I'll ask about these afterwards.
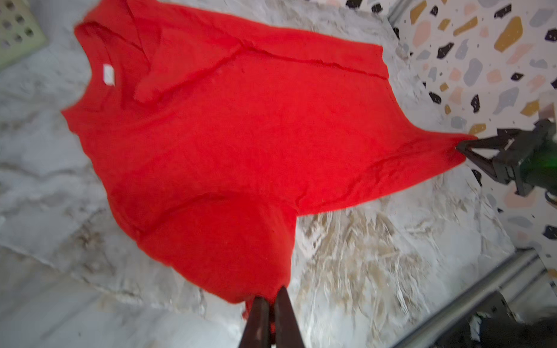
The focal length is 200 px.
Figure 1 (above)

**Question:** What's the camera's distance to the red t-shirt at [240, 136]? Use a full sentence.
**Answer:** The range from the camera to the red t-shirt at [240, 136] is 32.5 centimetres.

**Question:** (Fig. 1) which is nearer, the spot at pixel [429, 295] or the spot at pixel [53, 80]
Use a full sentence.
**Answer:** Of the spot at pixel [429, 295] and the spot at pixel [53, 80], the shallower in depth is the spot at pixel [53, 80].

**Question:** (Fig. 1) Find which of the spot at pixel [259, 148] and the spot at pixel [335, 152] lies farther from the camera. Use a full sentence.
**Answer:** Between the spot at pixel [259, 148] and the spot at pixel [335, 152], the greater distance from the camera belongs to the spot at pixel [335, 152].

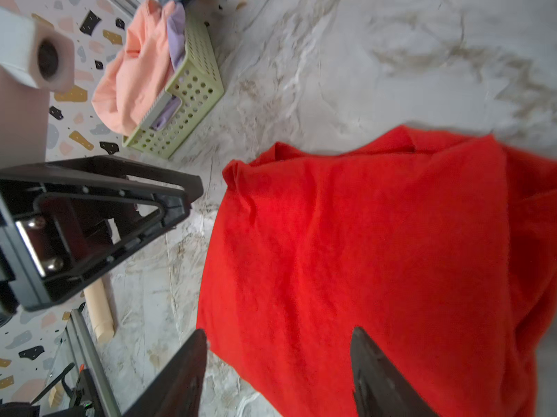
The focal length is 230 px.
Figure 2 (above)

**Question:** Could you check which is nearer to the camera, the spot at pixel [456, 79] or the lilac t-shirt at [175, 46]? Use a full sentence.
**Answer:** Of the spot at pixel [456, 79] and the lilac t-shirt at [175, 46], the lower depth value goes to the spot at pixel [456, 79].

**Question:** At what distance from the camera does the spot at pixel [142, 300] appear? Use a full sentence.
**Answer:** From where the picture was taken, the spot at pixel [142, 300] is about 40.1 centimetres away.

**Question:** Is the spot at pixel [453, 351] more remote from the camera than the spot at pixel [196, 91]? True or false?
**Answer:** false

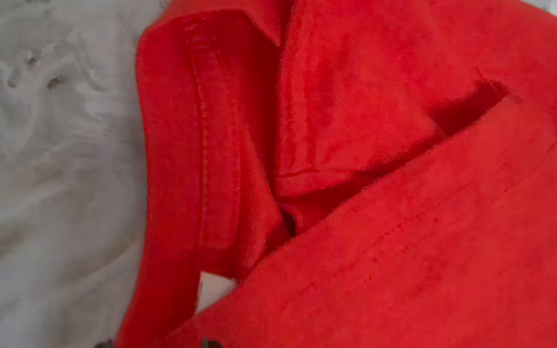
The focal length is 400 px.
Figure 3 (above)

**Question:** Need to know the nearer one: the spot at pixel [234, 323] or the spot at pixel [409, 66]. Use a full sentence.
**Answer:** From the camera's viewpoint, the closer of the spot at pixel [234, 323] and the spot at pixel [409, 66] is the spot at pixel [234, 323].

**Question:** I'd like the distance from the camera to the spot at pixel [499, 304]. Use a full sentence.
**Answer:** From where the picture was taken, the spot at pixel [499, 304] is about 15.2 centimetres away.

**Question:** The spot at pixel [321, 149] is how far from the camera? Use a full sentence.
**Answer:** In this image, the depth of the spot at pixel [321, 149] is roughly 12.3 centimetres.

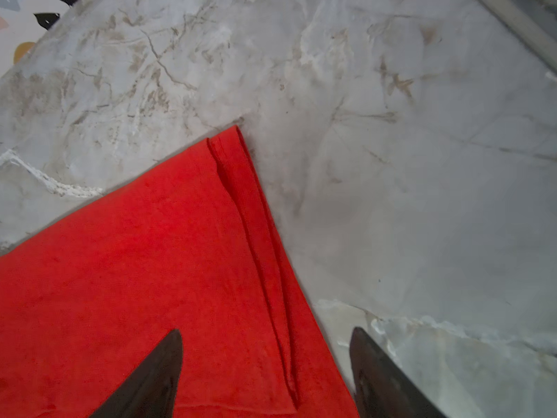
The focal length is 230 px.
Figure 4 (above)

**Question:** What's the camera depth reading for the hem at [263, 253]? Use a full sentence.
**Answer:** Looking through the camera, the hem at [263, 253] is about 15.6 centimetres away.

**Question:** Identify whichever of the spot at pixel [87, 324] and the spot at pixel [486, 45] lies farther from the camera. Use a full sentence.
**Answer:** Comparing the spot at pixel [486, 45] and the spot at pixel [87, 324], the more distant object is the spot at pixel [87, 324].

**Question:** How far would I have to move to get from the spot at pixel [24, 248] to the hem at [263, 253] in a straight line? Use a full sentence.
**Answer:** The distance separating the spot at pixel [24, 248] and the hem at [263, 253] is roughly 24.0 centimetres.

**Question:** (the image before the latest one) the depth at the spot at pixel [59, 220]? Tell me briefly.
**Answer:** The spot at pixel [59, 220] sits 10.2 centimetres from the camera.

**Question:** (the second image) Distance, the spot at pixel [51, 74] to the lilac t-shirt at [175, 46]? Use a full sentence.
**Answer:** Between the spot at pixel [51, 74] and the lilac t-shirt at [175, 46], the distance is 27.5 centimetres.

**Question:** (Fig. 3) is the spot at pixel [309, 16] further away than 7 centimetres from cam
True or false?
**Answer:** true

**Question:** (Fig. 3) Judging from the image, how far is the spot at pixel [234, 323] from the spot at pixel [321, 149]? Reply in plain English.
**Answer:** Straight-line distance, the spot at pixel [234, 323] to the spot at pixel [321, 149]: 5.0 centimetres.

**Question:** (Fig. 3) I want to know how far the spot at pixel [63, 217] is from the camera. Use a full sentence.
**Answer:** The spot at pixel [63, 217] appears at a camera distance of 10.3 centimetres.

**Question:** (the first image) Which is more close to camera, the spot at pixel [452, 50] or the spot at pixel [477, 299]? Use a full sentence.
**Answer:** Of the spot at pixel [452, 50] and the spot at pixel [477, 299], the one in front from the camera's view is the spot at pixel [477, 299].

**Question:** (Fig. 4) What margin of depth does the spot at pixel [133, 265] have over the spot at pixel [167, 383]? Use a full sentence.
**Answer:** Measured from the camera, the spot at pixel [133, 265] sits behind the spot at pixel [167, 383] by 10.2 centimetres.

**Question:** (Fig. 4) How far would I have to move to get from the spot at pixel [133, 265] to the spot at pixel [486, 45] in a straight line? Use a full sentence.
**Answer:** The spot at pixel [133, 265] and the spot at pixel [486, 45] sit about 27.3 centimetres from each other.

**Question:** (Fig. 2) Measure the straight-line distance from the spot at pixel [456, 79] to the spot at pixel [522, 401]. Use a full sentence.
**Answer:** Going straight from the spot at pixel [456, 79] to the spot at pixel [522, 401] covers 20.5 centimetres.

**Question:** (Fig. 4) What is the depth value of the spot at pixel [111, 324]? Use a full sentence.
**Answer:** The range from the camera to the spot at pixel [111, 324] is 17.9 centimetres.

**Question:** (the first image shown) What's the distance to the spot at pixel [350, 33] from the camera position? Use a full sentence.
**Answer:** From where the picture was taken, the spot at pixel [350, 33] is about 56.1 centimetres away.

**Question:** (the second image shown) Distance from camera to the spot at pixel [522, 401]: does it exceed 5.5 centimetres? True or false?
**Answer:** true

